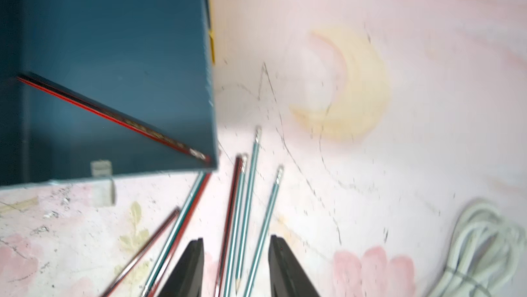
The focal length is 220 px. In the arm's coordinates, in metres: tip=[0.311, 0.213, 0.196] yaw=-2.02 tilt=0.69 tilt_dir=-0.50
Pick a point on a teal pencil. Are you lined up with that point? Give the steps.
Teal pencil: at (257, 136)
Spot straight below the gripper: (228, 204)
Gap right in the image ≈ 0.037 m
Gap up in the image ≈ 0.079 m
Image right, in the arm's axes = (cos(yaw), sin(yaw)) = (cos(-2.02), sin(-2.02)) = (-0.434, -0.901)
Image up, in the arm's axes = (-sin(yaw), cos(yaw)) = (0.901, -0.434)
Move = gap right * image right + gap up * image up = 0.037 * (-0.434, -0.901) + 0.079 * (0.901, -0.434) = (0.055, -0.068) m
New position = tip + move = (0.311, 0.213) + (0.055, -0.068) = (0.366, 0.145) m
Length of the move = sqrt(0.055^2 + (-0.068)^2) = 0.087 m
Lined up (within 0.02 m)? 0.087 >= 0.02, so no
